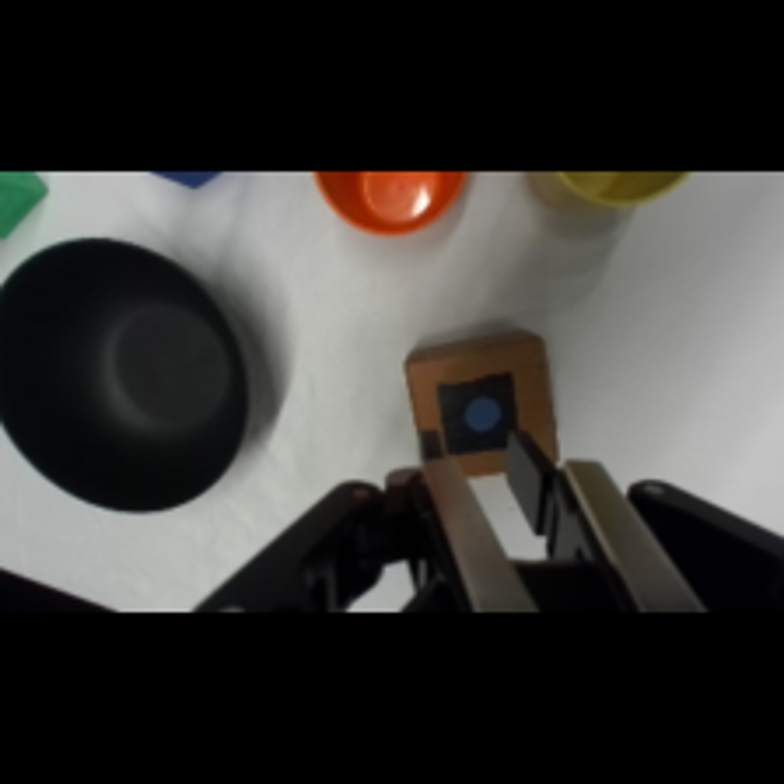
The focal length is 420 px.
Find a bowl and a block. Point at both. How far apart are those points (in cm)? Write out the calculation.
Bowl: pixel (124, 383), depth ≈ 31.8 cm
Block: pixel (467, 397), depth ≈ 25.6 cm
Offset in the image plane ≈ 24.7 cm
Depth offset = 31.8 - 25.6 = 6.2 cm
Straight-line distance = √(offset in the image plane² + depth offset²) = √(24.7² + 6.2²) = 25.5 cm
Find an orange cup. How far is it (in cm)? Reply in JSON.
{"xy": [376, 201], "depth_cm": 27.2}
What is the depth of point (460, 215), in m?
0.274
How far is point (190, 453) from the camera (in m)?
0.313
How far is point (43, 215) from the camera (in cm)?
29.8
